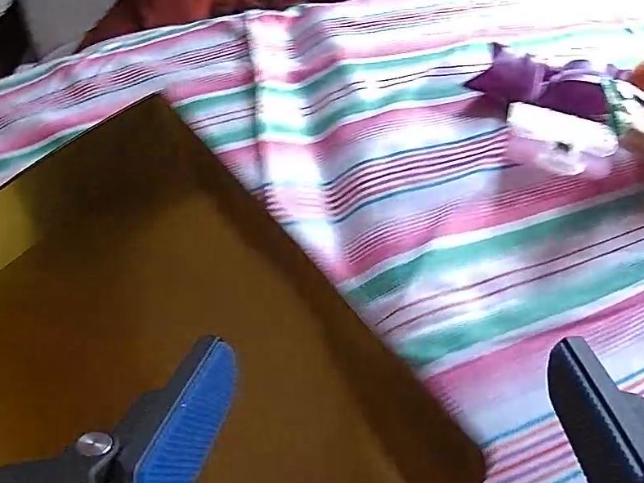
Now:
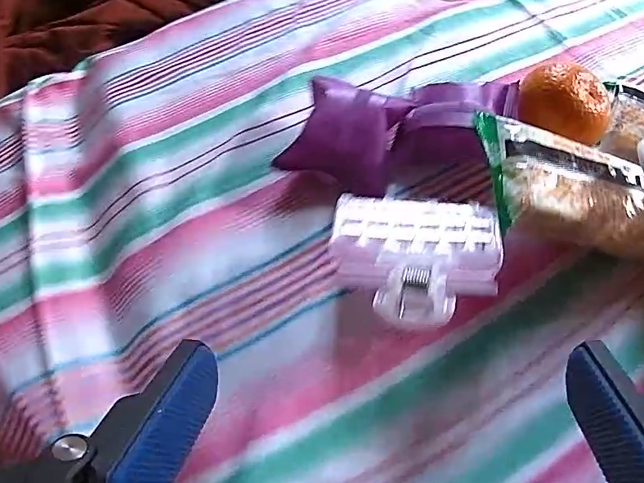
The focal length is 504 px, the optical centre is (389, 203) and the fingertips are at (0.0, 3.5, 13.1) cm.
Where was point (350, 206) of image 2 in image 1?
[521, 106]
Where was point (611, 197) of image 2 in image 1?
out of view
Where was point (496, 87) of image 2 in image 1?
[615, 69]
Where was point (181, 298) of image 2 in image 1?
[387, 151]
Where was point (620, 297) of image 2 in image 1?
out of view
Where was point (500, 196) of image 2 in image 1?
[614, 121]
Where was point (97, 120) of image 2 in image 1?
[316, 43]
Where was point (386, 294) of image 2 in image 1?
[544, 153]
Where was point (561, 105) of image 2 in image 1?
out of view
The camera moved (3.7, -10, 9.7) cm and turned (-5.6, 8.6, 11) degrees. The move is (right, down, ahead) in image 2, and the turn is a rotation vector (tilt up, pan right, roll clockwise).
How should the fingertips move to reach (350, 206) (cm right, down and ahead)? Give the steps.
Same point in image 1: (521, 106)
Lens distortion: small
With the camera's turn undone = (521, 106) rotated by (5.6, -8.6, -11) degrees = (420, 41)
Disparity in y = 41 - 206 = -165 px
Pixels from centre = 41 - 203 = -162 px
Depth = (focal length × move down - pixels from centre × move ahead) / disparity = (504 × (-10) - (-162) × 9.7) / (-165) = (-5040 - (-1571.4)) / (-165) = -3468.6 / (-165) = 21.0 cm
Right of the camera = (x - centre x) × depth / focal length = (350 - 389) × 21.0 / 504 = -1.6 cm
Down from the camera = (y - centre y) × depth / focal length = (206 - 203) × 21.0 / 504 = 0.1 cm
Offset = (right, down, depth) - fingertips = (-1.6, 0.1, 21.0) - (0.0, 3.5, 13.1) = (-1.6, -3.4, 7.9) cm
Would closing now pinch that exact spot? no
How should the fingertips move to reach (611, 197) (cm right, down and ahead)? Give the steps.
Same point in image 1: out of view, so can't triangulate
Depth by eye ≈ 21.5 cm
Right of the camera ≈ 10.2 cm
Down from the camera ≈ -0.3 cm
Offset = (right, down, depth) - fingertips = (10.2, -0.3, 21.5) - (0.0, 3.5, 13.1) = (10.2, -3.8, 8.4) cm
Would closing now pinch that exact spot? no
